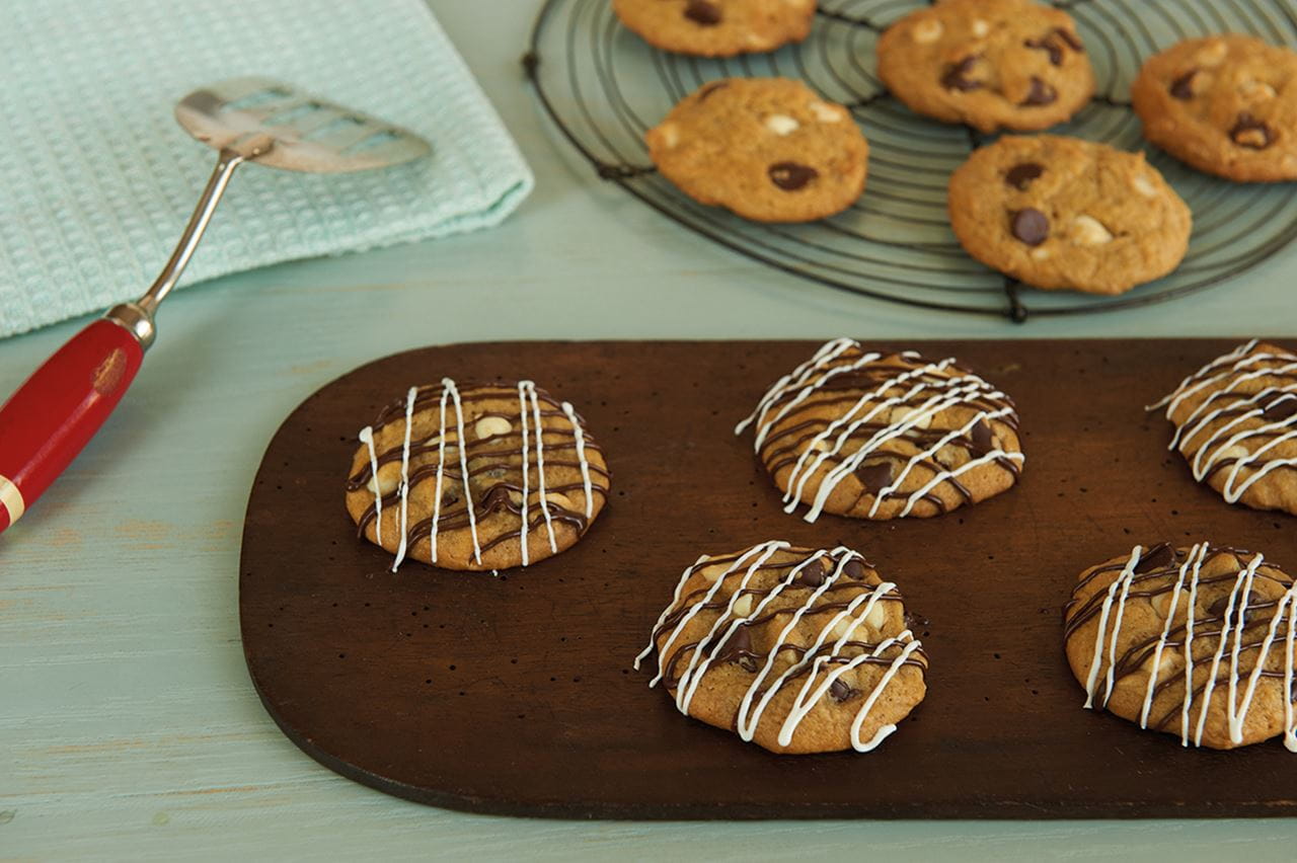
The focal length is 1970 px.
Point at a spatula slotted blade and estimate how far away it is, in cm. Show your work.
Location: (292, 128)
Edges: (175, 106), (427, 153)
Size in the image = sqrt((427 - 175)^2 + (153 - 106)^2) = 256 px
True size: about 8.0 cm
Distance from the camera = focal length * true size / size in the image = 1970 * 8.0 / 256 = 61.6 cm
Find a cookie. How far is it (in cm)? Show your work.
Location: (788, 648)
Edges: (657, 625), (924, 674)
Size in the image = sqrt((924 - 657)^2 + (674 - 625)^2) = 271 px
True size: about 6.7 cm
Distance from the camera = focal length * true size / size in the image = 1970 * 6.7 / 271 = 48.7 cm
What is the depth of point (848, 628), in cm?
48.6
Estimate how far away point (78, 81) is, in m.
0.652
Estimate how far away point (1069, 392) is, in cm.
56.6
